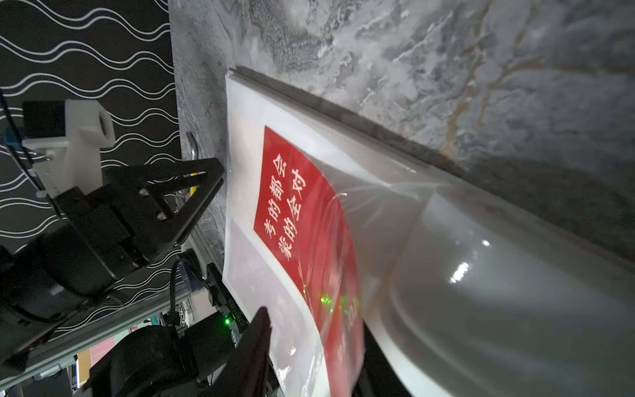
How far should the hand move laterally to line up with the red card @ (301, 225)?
Left 0.5 cm.
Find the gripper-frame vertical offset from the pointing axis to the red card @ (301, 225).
Up 0.9 cm.
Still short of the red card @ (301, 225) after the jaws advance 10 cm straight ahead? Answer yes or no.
No.
